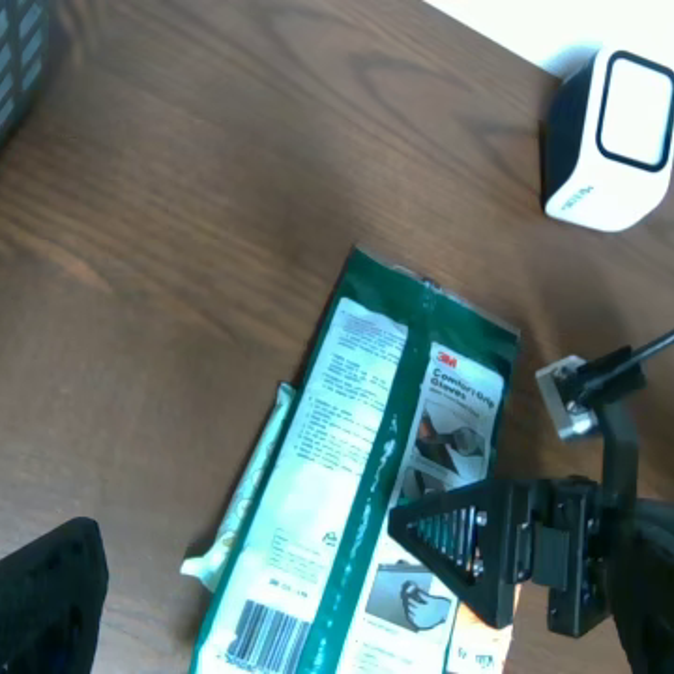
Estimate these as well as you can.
* **the barcode at [270, 633] forward offset from the jaw tips along the gripper's pointing direction (cm):** 14.0
* **the green packet at [330, 605] forward offset from the jaw tips along the gripper's pointing direction (cm):** 15.6
* **the green packet at [330, 605] lateral position vs fingertips (cm; count left as positive):** 1.2
* **hand lateral shift for the barcode at [270, 633] (cm; use signs: + is left):** 4.1
* **Fingers up or down in cam image for the barcode at [270, 633]:** down
